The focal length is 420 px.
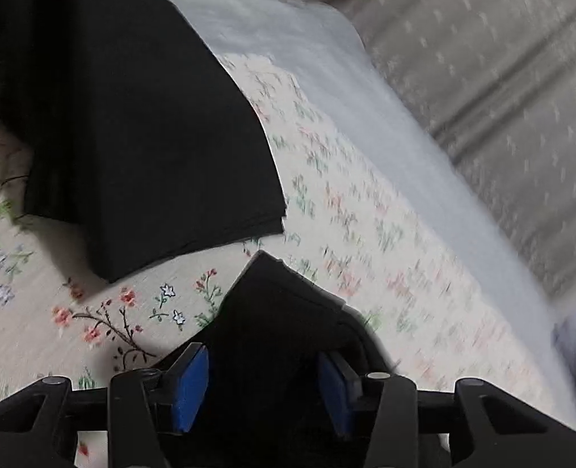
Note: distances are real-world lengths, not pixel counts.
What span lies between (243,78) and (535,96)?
6.758 feet

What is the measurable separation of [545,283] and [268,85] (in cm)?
241.1

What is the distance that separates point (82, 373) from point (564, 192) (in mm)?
2554

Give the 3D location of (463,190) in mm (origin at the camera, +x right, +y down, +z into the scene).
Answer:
(529, -136, 1198)

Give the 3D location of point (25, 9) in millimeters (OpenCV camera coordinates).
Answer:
(-138, -124, 172)

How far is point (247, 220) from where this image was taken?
30.9 centimetres

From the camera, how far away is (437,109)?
7.003 feet

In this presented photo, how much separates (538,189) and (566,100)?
21.38 inches

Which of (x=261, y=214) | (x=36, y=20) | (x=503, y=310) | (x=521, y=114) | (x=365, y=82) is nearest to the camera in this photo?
(x=36, y=20)

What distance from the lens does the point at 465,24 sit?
1902mm

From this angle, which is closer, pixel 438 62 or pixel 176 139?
pixel 176 139

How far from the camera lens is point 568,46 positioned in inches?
67.72

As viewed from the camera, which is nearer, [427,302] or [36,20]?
[36,20]

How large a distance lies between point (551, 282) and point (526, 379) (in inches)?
78.69

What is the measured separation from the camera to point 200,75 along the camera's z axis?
305 mm

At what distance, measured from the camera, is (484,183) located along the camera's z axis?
2.20m

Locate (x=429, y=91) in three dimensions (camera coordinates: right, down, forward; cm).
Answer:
(76.6, -77.4, 211.4)

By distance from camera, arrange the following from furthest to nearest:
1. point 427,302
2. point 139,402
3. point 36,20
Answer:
point 427,302 → point 36,20 → point 139,402

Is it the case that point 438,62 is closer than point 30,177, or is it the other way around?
point 30,177

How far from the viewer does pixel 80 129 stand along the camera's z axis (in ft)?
0.57

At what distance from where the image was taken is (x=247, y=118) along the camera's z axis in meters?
0.35

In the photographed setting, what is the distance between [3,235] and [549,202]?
255.2 cm

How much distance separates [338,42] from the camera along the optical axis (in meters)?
1.15
